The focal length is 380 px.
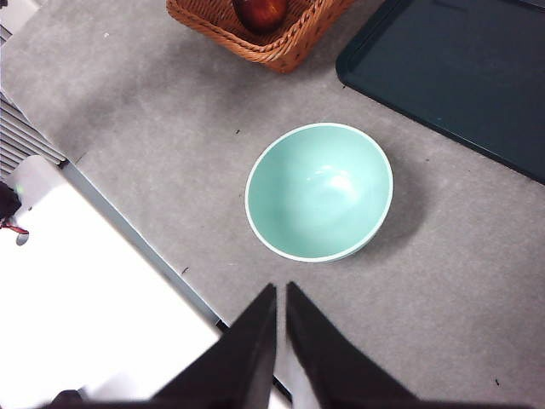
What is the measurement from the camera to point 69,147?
0.495 metres

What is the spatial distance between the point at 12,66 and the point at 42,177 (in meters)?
0.251

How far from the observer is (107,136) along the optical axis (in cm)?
48.1

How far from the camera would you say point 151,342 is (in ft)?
1.181

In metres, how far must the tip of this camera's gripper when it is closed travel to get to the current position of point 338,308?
0.211

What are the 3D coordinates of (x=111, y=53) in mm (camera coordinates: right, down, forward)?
(-236, -211, 542)

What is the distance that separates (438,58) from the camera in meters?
0.375

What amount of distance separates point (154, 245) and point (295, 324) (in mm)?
333

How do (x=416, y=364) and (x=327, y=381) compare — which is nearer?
(x=327, y=381)

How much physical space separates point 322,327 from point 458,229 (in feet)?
0.855

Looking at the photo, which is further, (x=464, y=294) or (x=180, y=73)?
(x=180, y=73)

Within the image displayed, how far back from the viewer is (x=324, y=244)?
0.336m

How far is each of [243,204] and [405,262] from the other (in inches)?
6.45

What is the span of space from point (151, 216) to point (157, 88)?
0.175 m

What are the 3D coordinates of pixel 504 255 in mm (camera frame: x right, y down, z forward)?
(173, 40, 297)

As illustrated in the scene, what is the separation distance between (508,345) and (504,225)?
90 millimetres

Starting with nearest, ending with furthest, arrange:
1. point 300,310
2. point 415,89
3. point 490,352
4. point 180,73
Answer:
point 300,310, point 490,352, point 415,89, point 180,73

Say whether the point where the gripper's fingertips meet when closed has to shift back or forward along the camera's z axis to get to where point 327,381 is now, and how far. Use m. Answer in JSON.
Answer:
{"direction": "back", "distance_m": 0.052}

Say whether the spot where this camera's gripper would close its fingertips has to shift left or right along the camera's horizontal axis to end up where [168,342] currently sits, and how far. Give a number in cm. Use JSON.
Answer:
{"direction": "left", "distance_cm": 10.3}

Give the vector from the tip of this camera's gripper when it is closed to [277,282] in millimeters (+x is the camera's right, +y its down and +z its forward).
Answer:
(-3, 42, 223)

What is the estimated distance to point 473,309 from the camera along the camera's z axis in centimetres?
28.9

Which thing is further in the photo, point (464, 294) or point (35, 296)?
point (35, 296)

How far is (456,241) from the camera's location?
1.020 feet

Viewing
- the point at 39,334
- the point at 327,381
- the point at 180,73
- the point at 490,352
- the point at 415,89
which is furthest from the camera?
the point at 180,73

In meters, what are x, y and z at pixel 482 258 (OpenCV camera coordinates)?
(0.158, 0.043, 0.300)

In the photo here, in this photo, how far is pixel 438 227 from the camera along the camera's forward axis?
320mm

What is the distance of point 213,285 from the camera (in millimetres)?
363
